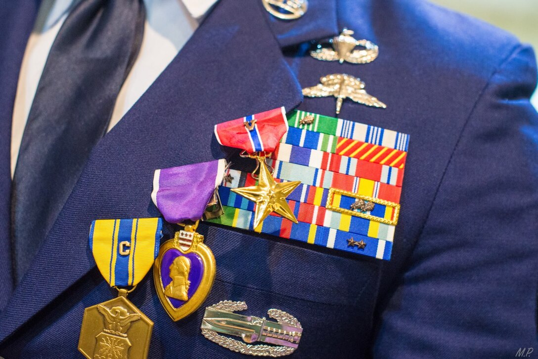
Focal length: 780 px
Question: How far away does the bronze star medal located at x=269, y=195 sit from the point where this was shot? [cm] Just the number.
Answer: 39.9

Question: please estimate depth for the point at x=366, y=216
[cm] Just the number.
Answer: 42.0

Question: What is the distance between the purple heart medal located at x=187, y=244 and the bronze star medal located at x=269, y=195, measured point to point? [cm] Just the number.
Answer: 5.1

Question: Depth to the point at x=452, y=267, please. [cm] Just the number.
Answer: 42.1

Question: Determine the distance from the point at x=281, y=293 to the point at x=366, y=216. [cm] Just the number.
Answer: 6.2

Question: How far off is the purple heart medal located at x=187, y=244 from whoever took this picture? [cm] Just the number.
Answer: 40.9

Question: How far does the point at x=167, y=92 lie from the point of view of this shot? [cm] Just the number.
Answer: 43.2

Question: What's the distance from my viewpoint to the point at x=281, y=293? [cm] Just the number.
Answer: 42.2

